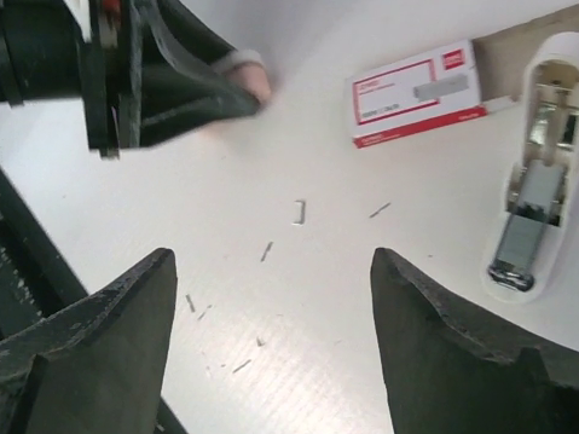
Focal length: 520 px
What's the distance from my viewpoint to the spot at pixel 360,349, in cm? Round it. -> 26 cm
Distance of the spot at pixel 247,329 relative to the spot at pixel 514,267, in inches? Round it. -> 6 in
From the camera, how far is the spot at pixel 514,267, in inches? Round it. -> 9 in
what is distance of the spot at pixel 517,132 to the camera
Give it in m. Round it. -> 0.25 m
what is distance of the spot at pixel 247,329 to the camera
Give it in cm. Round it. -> 29 cm
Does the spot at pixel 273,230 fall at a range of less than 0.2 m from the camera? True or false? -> false
